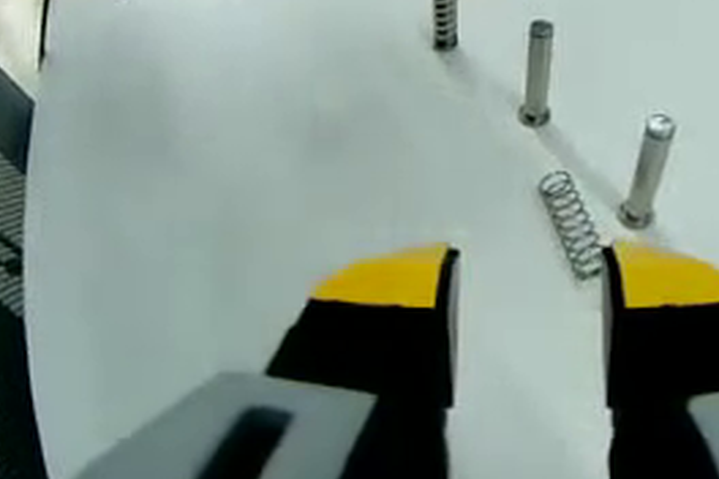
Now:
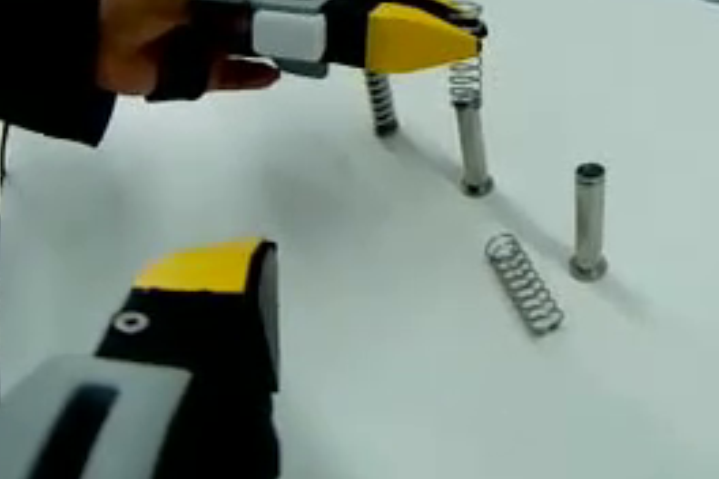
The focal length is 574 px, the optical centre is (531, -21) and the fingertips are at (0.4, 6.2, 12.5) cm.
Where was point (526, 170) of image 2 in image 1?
[587, 111]
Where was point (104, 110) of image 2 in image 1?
out of view
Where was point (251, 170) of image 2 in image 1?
[302, 61]
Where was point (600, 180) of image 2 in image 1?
[668, 137]
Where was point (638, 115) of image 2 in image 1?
[698, 65]
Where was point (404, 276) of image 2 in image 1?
[454, 197]
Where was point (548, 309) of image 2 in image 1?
[594, 253]
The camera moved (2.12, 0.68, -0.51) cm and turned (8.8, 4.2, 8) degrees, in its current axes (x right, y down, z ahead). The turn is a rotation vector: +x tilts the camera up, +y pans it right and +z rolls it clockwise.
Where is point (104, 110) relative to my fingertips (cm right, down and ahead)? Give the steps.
Same point in image 1: out of view, so can't triangulate
Depth by eye ~ 23.6 cm
Right of the camera ~ -22.6 cm
Down from the camera ~ 6.9 cm
From the fingertips = (right, down, depth) - fingertips = (-22.6, 6.9, 23.6) - (0.4, 6.2, 12.5) = (-23.0, 0.7, 11.1) cm
Would closing now pinch that exact spot? no
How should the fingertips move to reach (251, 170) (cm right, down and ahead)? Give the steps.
Same point in image 1: (302, 61)
Lens distortion: too large to triangulate
Depth by eye ~ 29.4 cm
Right of the camera ~ -16.4 cm
Down from the camera ~ 11.2 cm
From the fingertips = (right, down, depth) - fingertips = (-16.4, 11.2, 29.4) - (0.4, 6.2, 12.5) = (-16.8, 5.0, 16.9) cm
Would closing now pinch that exact spot? no
